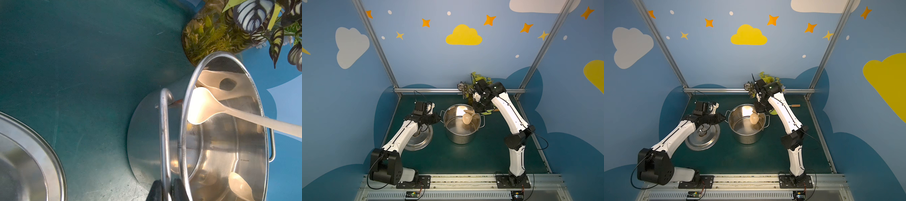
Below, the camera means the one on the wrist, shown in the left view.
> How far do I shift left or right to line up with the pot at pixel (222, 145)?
0.144 meters right, approximately.
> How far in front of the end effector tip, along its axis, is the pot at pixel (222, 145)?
Close to 0.186 meters.
